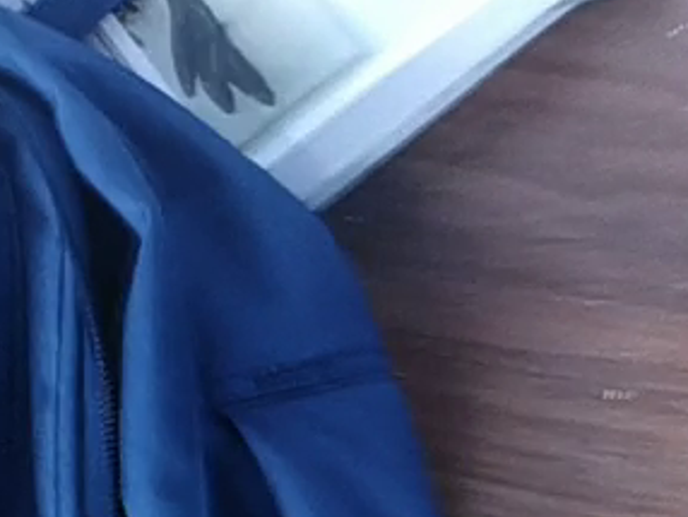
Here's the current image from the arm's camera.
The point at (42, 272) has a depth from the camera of seventeen centimetres.
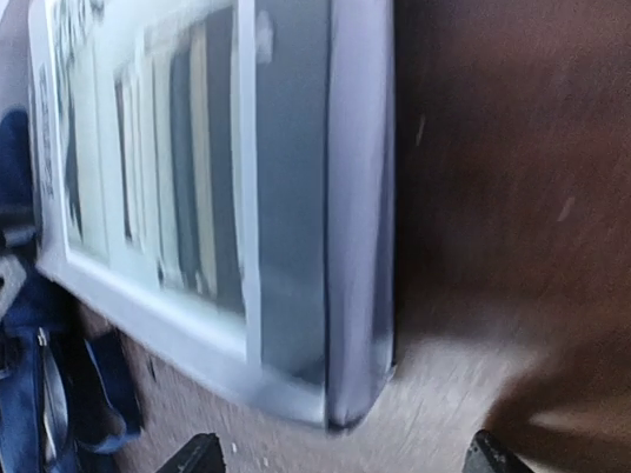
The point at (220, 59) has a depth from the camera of nine centimetres.
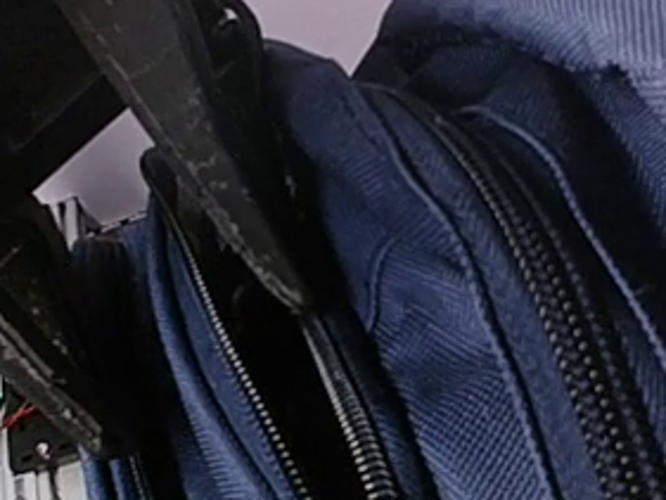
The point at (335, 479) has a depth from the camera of eleven centimetres.
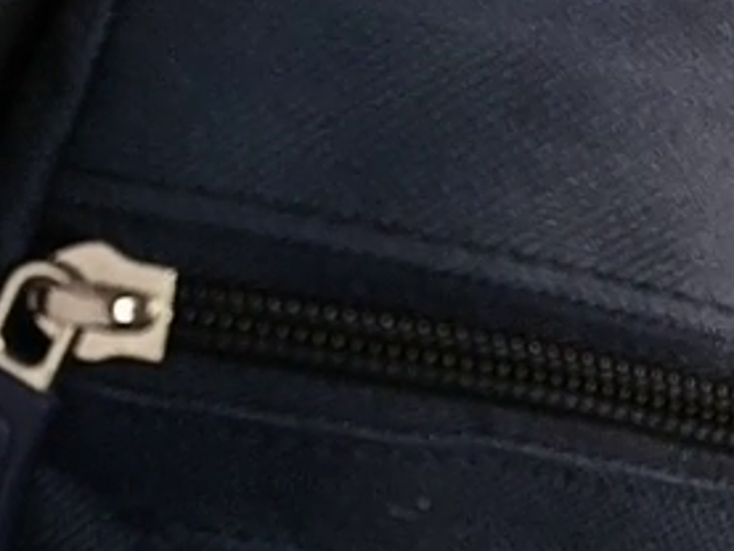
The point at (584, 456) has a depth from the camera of nine centimetres.
